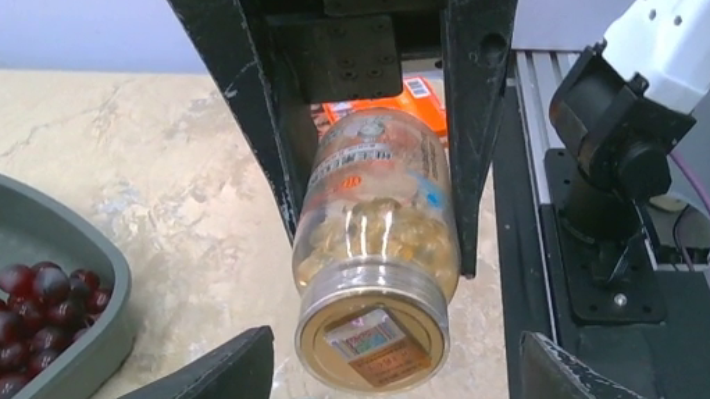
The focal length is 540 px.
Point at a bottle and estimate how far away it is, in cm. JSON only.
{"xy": [375, 243], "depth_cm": 14.1}
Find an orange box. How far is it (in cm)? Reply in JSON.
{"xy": [418, 100], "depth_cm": 55.4}
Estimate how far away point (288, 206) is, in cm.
18.1
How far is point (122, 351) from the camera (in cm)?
36.8
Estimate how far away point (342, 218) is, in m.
0.148
